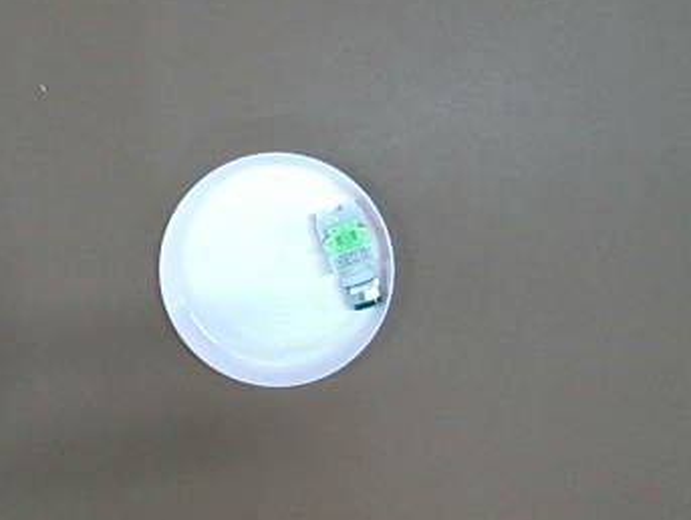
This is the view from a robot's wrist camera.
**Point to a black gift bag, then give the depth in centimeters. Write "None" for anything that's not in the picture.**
None

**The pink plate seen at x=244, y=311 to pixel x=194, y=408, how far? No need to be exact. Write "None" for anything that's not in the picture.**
9cm

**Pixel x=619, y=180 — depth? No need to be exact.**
63cm

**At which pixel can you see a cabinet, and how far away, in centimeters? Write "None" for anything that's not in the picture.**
None

